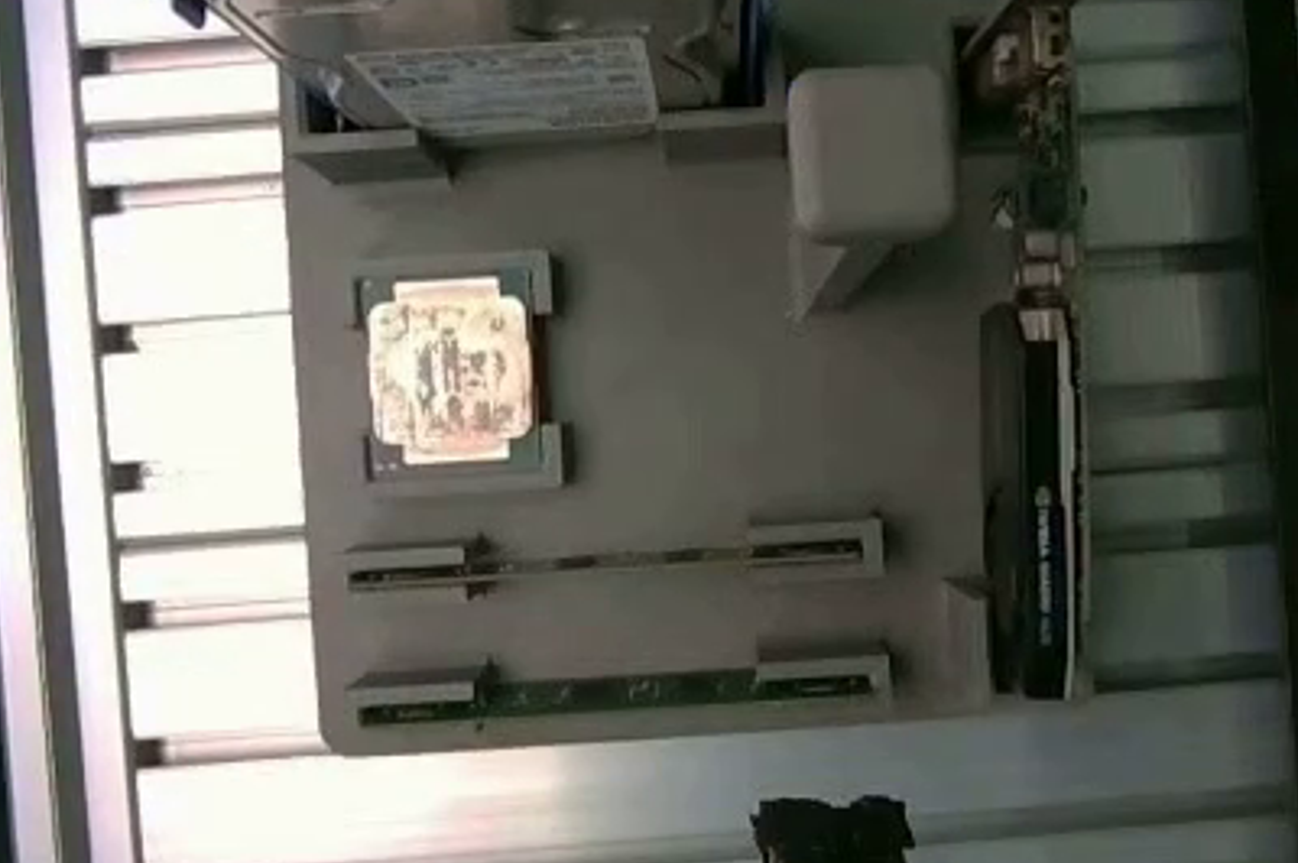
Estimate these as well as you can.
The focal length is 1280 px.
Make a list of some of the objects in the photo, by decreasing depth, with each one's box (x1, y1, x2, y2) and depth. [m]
1. computer processor: [354, 253, 565, 493], 0.344 m
2. white plastic block: [789, 65, 957, 247], 0.224 m

